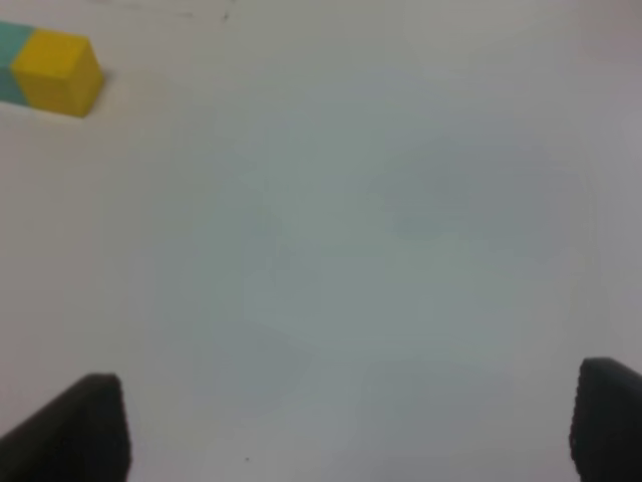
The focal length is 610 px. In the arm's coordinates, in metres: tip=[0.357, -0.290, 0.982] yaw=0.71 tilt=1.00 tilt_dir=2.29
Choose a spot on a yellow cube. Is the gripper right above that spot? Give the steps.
Yellow cube: pixel (58, 71)
Spot straight below the gripper: below the image
Offset right in the image ≈ -0.172 m
Offset up in the image ≈ 0.286 m
Image right, in the arm's axes = (cos(yaw), sin(yaw)) = (cos(0.71), sin(0.71)) = (0.758, 0.652)
Image up, in the arm's axes = (-sin(yaw), cos(yaw)) = (-0.652, 0.758)
Move = offset right · image right + offset up · image up = -0.172 · (0.758, 0.652) + 0.286 · (-0.652, 0.758) = (-0.317, 0.105) m
Goal = tip + move = (0.357, -0.290) + (-0.317, 0.105) = (0.040, -0.185) m
Distance to move = √((-0.317)² + 0.105²) = 0.334 m
Lined up (within 0.02 m)? 0.334 ≥ 0.02, so no
